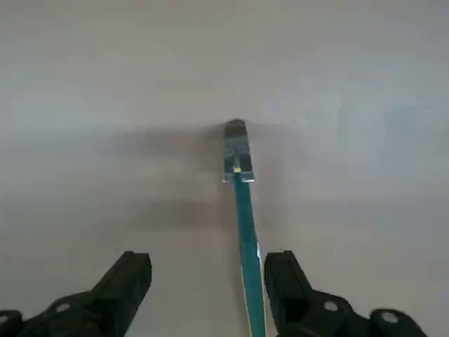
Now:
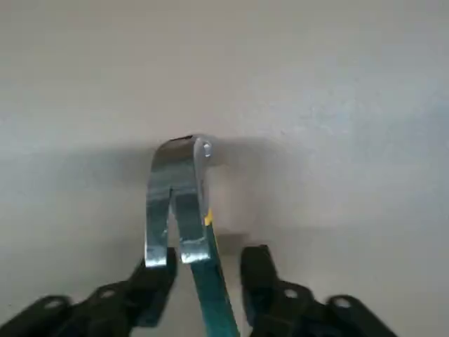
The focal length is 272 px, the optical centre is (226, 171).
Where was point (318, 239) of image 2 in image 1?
[307, 190]
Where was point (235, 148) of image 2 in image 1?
[260, 128]
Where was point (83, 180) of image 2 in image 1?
[161, 141]
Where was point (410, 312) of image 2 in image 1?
[361, 241]
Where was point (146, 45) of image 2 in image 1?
[210, 58]
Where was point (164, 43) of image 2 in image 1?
[221, 58]
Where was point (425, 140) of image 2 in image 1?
[381, 133]
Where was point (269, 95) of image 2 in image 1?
[285, 96]
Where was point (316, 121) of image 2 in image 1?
[313, 115]
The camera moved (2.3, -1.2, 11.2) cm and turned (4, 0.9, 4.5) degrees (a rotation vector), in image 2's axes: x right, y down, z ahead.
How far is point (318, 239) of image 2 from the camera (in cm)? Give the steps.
Same point in image 1: (307, 190)
Lens distortion: small
With the camera's turn undone = (307, 190) rotated by (-4, -0.9, -4.5) degrees = (305, 203)
Disparity in y = 203 - 239 = -36 px
Pixels from centre = 203 - 171 = 32 px
Depth = (focal length × move down - pixels from centre × move ahead) / disparity = (272 × (-1.2) - 32 × 11.2) / (-36) = (-326.4 - 358.4) / (-36) = -684.8 / (-36) = 19.0 cm
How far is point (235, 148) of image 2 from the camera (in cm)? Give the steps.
Same point in image 1: (260, 128)
Lens distortion: small
With the camera's turn undone = (260, 128) rotated by (-4, -0.9, -4.5) degrees = (253, 145)
Disparity in x = 253 - 235 = 18 px
Pixels from centre = 253 - 226 = 27 px
Depth = (focal length × move right - pixels from centre × move ahead) / disparity = (272 × 2.3 - 27 × 11.2) / 18 = (625.6 - 302.4) / 18 = 323.2 / 18 = 18.0 cm
